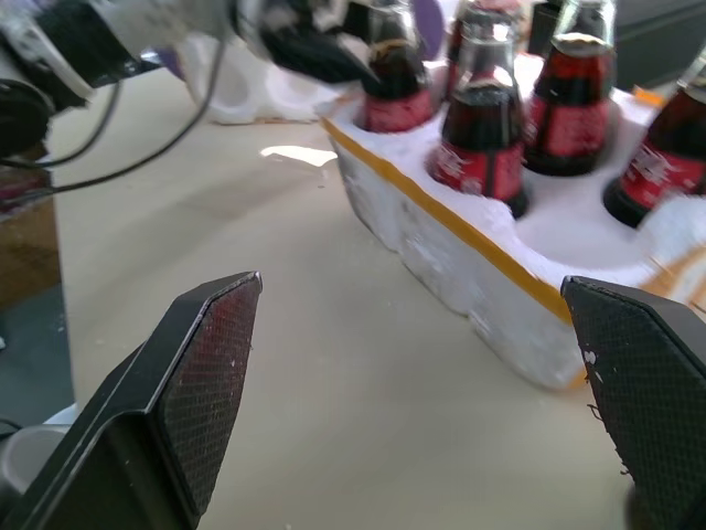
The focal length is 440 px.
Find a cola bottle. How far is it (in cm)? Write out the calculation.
Position in the image: (398, 102)
Opposite edges: (370, 66), (424, 66)
Size in pixels = 424 - 370 = 54 px
True size ≈ 3.7 cm
Distance = focal length · true size / size in pixels = 440 · 3.7 / 54 = 30.1 cm
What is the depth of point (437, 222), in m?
0.257
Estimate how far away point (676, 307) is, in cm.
7.3
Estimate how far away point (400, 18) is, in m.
0.273
